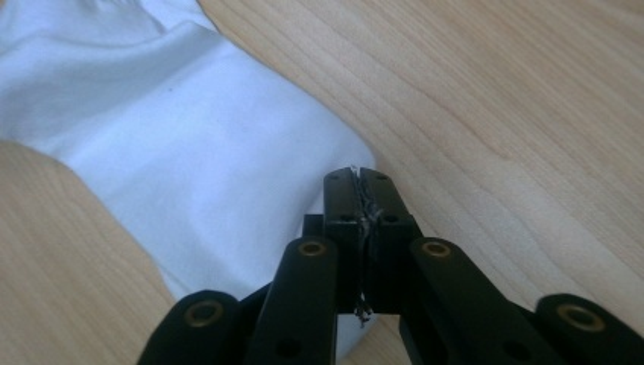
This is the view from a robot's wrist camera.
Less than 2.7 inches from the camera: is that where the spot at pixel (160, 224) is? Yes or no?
No
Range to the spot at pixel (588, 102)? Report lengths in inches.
5.5 inches
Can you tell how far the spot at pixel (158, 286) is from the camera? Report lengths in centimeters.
13.2 centimeters
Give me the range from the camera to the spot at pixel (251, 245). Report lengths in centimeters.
11.7 centimeters
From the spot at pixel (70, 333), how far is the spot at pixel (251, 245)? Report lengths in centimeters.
8.4 centimeters
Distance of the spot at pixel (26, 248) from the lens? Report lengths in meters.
0.134 meters
